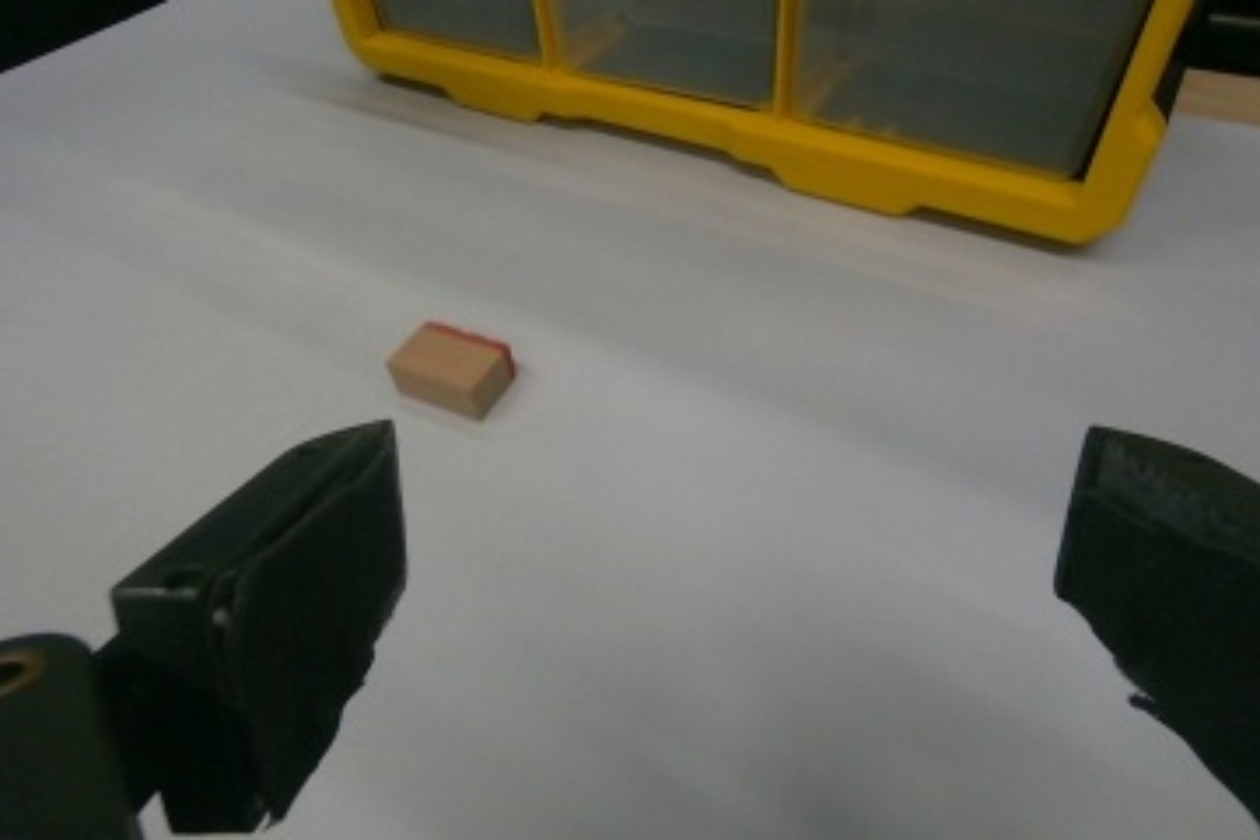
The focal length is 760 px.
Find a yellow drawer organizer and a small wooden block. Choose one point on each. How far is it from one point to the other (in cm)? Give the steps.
Yellow drawer organizer: at (971, 110), depth ≈ 27.7 cm
Small wooden block: at (449, 365), depth ≈ 25.2 cm
Difference across the image ≈ 20.7 cm
Depth difference = 27.7 − 25.2 = 2.5 cm
Total distance = √(difference across the image² + depth difference²) = √(20.7² + 2.5²) = 20.9 cm
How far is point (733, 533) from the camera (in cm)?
22.0
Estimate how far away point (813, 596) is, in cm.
20.5
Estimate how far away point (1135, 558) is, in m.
0.078
